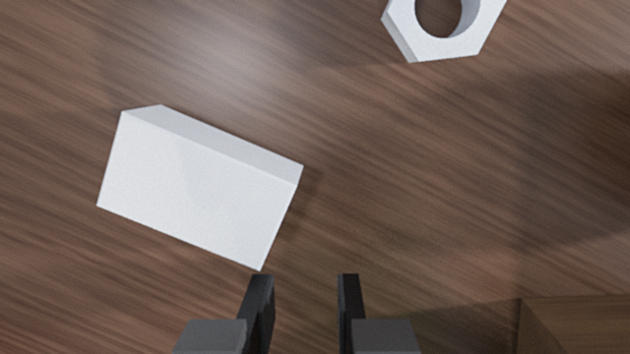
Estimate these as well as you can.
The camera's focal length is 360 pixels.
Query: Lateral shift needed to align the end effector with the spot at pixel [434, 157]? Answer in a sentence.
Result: The off-center distance of the spot at pixel [434, 157] from the gripper centerline is 5.0 centimetres to the right.
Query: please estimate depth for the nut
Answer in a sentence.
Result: The nut has a depth from the camera of 11.6 centimetres.
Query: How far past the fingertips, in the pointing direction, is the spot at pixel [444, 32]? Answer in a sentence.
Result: The approach depth from the fingertips to the spot at pixel [444, 32] is about 2.2 centimetres.
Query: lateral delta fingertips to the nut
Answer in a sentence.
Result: Measured left/right from the fingertips, the nut sits 4.1 centimetres to the right.
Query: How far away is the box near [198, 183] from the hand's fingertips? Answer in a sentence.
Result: The box near [198, 183] is located 5.8 centimetres from the end effector's fingertips.
